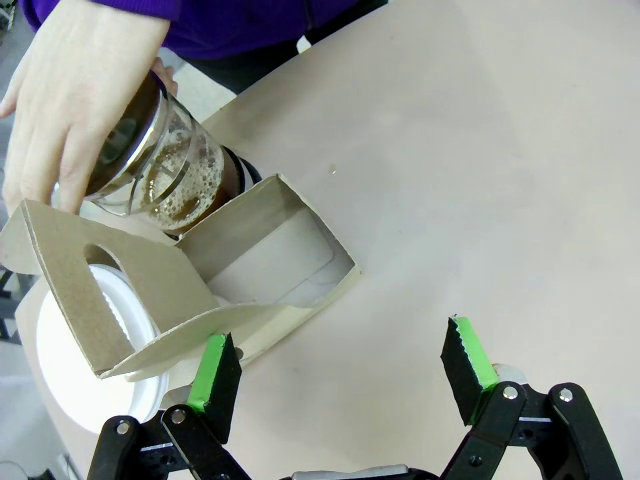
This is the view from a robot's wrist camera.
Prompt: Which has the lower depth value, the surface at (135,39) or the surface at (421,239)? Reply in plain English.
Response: The surface at (135,39) is nearer the lens.

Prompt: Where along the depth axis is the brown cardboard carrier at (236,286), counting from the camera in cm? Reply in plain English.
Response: Somewhere near 32.8 cm.

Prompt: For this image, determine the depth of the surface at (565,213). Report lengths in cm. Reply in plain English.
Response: The camera is 28.2 cm from the surface at (565,213).

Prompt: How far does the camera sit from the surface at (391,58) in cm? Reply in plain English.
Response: Around 34.2 cm.

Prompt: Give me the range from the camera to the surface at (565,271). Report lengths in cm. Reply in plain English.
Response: Roughly 27.3 cm.

